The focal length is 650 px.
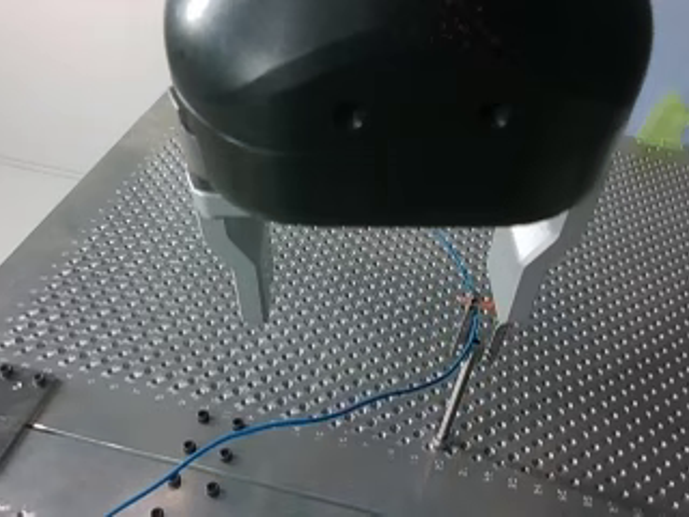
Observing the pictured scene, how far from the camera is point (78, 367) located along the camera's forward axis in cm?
56.3

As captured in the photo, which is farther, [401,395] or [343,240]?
[343,240]

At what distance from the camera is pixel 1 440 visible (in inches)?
19.56

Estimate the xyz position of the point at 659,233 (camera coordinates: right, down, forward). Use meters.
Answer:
(0.391, -0.030, 0.822)

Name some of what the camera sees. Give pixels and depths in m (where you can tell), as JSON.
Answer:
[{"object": "thin blue cable", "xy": [324, 414]}, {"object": "slim post", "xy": [470, 365], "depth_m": 0.484}]

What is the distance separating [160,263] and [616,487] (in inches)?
18.65

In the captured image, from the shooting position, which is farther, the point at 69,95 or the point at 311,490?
the point at 69,95

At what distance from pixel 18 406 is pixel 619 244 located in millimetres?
665

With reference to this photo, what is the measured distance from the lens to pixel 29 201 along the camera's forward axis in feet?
5.983

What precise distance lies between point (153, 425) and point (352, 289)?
0.807 feet

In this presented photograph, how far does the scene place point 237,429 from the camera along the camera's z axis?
53.1cm

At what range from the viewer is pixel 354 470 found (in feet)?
1.692

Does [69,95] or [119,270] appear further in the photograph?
[69,95]

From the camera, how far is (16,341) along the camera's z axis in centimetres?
57.8

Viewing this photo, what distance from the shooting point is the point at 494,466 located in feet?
1.753

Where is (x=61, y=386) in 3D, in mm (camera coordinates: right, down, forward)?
(-238, 108, 545)

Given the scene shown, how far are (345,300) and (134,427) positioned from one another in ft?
0.790

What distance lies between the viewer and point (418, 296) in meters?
0.683
